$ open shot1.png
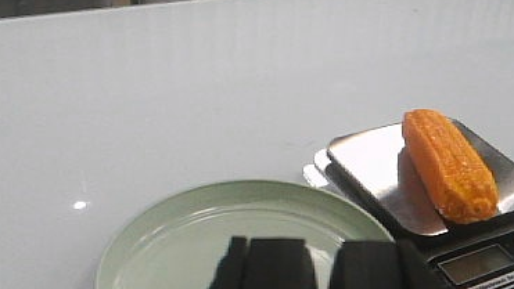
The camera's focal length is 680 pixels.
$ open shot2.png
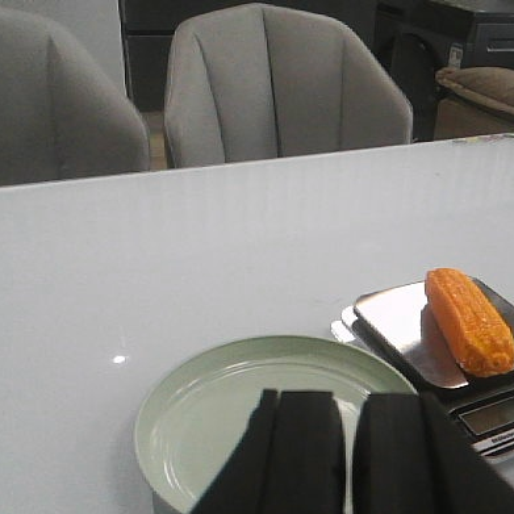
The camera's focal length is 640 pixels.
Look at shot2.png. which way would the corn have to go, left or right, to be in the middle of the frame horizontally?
left
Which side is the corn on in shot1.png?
right
